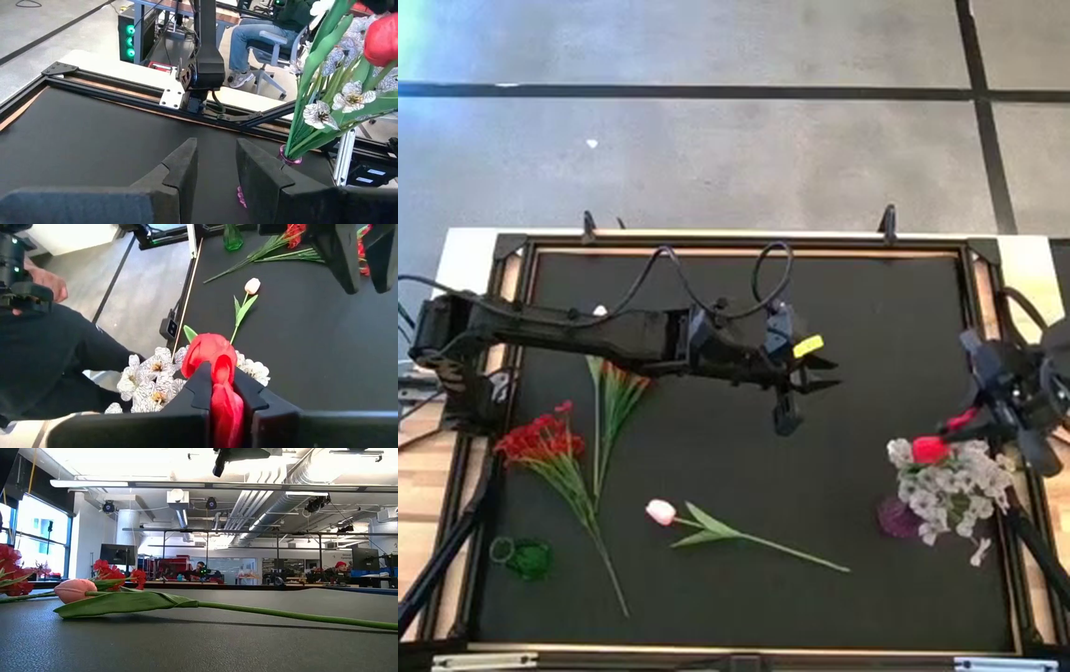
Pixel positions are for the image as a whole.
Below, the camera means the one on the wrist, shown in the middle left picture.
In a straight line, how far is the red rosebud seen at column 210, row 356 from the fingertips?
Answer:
1.2 centimetres
